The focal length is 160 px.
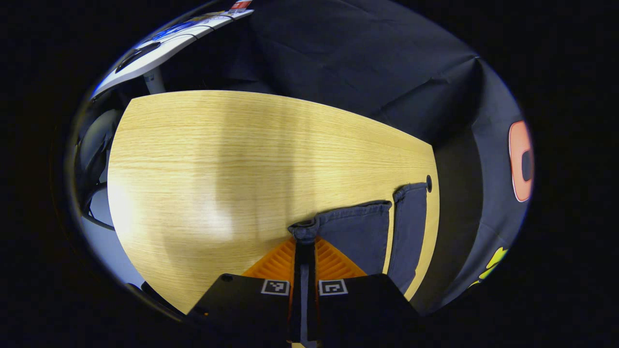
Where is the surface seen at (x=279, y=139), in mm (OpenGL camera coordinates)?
(-29, 43, -155)

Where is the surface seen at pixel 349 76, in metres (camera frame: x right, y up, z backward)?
(0.146, 0.400, -0.428)

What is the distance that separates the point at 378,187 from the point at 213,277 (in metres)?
0.248

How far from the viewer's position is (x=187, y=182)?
10.6 cm

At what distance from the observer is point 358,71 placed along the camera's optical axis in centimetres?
39.5

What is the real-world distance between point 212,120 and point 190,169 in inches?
2.29

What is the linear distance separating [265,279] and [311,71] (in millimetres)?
641

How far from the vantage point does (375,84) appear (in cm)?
41.8

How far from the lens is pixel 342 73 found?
425 mm

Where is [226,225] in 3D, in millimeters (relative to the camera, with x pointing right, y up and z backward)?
(-73, -50, -118)

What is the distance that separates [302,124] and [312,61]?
0.465 meters

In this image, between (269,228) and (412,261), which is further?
(412,261)

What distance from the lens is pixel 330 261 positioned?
0.097 m

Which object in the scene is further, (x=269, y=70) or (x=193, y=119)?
(x=269, y=70)

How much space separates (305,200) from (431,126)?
58.2cm

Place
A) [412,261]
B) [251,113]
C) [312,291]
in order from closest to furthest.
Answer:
1. [312,291]
2. [251,113]
3. [412,261]

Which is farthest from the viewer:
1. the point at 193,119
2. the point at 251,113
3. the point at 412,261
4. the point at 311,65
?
the point at 311,65

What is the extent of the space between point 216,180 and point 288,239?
9.2 cm

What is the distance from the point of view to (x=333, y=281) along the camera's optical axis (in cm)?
6.6

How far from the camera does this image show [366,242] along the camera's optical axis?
0.598ft

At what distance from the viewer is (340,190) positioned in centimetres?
18.0

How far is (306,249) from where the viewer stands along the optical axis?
0.396 ft

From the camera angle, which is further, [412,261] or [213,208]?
[412,261]
